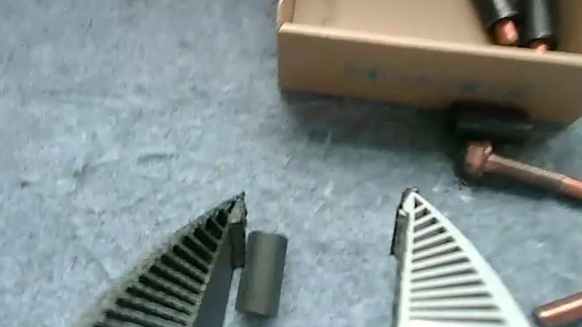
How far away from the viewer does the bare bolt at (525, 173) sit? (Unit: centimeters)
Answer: 21.0 cm
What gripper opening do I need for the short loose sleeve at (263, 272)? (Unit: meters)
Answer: 0.017 m
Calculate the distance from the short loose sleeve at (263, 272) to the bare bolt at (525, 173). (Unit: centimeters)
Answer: 12.8 cm
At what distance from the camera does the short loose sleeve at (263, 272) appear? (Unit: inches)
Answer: 7.4 in
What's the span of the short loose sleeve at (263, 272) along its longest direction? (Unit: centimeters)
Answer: 3.3 cm
